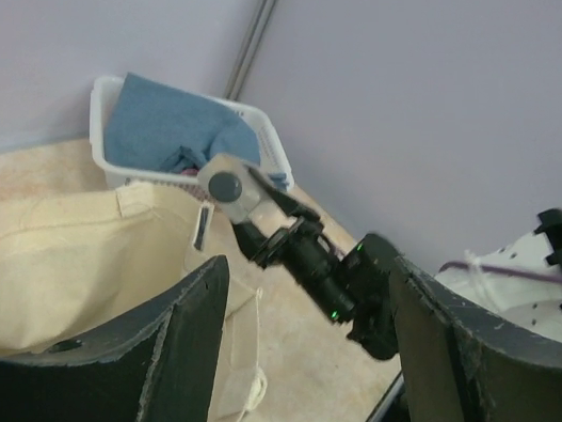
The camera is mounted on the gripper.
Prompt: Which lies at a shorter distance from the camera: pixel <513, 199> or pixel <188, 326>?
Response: The closer one is pixel <188, 326>.

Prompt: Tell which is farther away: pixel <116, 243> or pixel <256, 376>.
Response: Pixel <116, 243>, I'd say.

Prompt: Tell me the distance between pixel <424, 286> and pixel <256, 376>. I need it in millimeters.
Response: It's about 241 millimetres.

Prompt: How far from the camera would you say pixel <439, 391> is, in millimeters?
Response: About 91 millimetres from the camera.

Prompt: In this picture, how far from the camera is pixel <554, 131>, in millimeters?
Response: It's about 666 millimetres away.

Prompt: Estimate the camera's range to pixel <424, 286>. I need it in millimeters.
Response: Roughly 113 millimetres.

